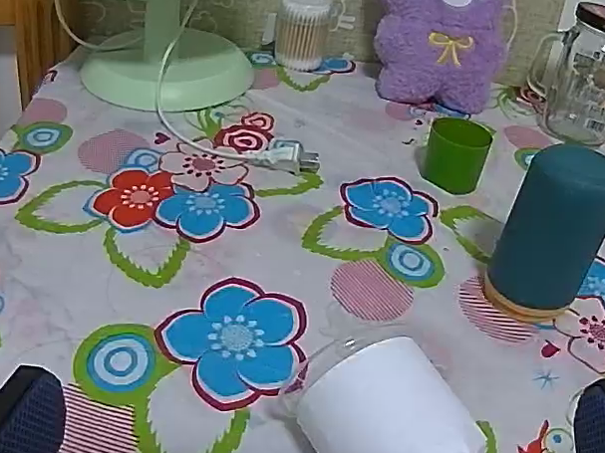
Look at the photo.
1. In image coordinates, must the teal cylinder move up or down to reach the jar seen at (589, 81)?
up
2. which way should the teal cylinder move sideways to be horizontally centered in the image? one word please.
left
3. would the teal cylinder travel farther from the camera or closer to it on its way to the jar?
farther
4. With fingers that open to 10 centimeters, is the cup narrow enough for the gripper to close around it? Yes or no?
yes
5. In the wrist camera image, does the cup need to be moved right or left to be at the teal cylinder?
right
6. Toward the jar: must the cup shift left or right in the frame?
right
